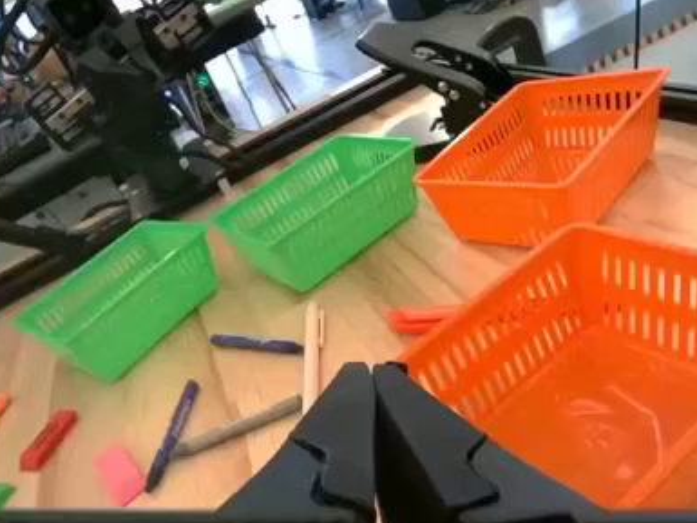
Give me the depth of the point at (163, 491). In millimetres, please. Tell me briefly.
From where the picture was taken, the point at (163, 491) is about 326 millimetres away.
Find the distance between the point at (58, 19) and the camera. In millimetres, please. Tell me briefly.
The estimated depth of the point at (58, 19) from the camera is 499 millimetres.
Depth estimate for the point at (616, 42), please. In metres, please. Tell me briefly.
The distance between the lens and the point at (616, 42) is 3.177 metres.
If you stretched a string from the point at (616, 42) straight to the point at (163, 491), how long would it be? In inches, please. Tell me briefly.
The distance from the point at (616, 42) to the point at (163, 491) is 136.5 inches.
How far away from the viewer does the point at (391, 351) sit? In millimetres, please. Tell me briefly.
The point at (391, 351) is at a depth of 357 millimetres.
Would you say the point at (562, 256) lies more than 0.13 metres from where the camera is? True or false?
True
